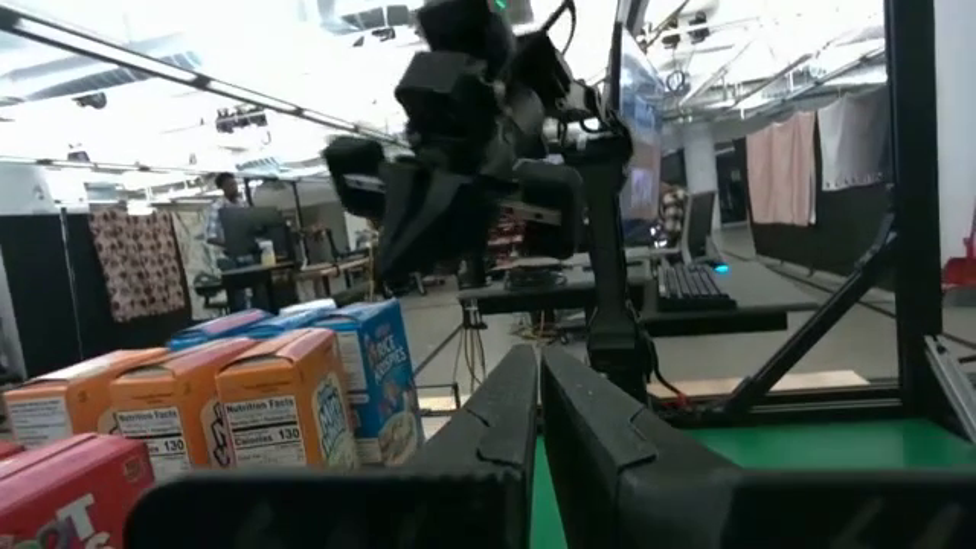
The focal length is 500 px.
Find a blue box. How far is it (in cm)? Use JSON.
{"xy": [363, 322], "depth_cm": 34.0}
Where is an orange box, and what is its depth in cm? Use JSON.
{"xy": [282, 382], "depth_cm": 24.7}
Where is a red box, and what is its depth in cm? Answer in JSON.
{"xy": [77, 481], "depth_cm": 13.9}
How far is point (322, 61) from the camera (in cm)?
443.4
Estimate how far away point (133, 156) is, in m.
4.828
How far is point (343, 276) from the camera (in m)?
5.419
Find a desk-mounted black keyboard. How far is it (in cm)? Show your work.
Pixel: (690, 292)
Edge pixels: (658, 287), (719, 287)
Apparent size = 719 - 658 = 61 px
Actual size ≈ 13.8 cm
Depth = focal length * actual size / apparent size = 500 * 13.8 / 61 = 113.1 cm
